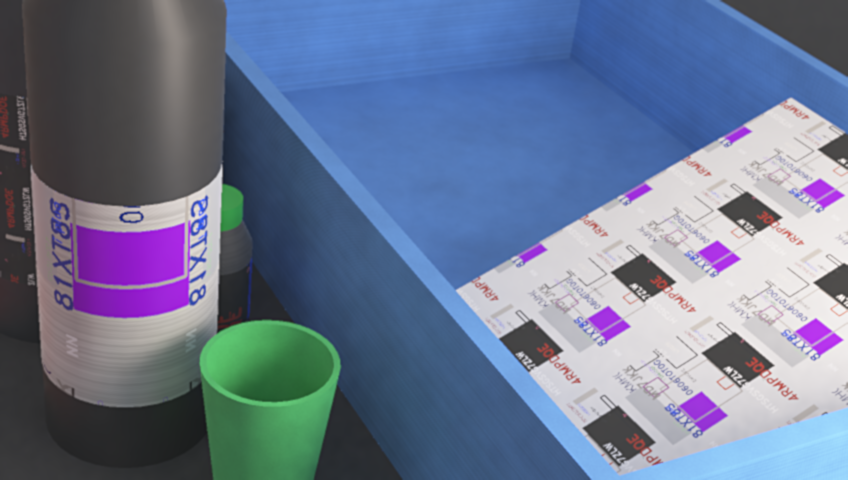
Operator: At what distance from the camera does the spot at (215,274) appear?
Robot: 635 millimeters
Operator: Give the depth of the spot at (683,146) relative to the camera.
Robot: 1029 millimeters
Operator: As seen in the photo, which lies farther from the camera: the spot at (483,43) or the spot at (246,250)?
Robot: the spot at (483,43)
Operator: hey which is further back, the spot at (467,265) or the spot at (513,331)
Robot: the spot at (467,265)
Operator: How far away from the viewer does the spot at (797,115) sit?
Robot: 799 millimeters
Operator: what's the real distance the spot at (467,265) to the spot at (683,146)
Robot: 274 millimeters
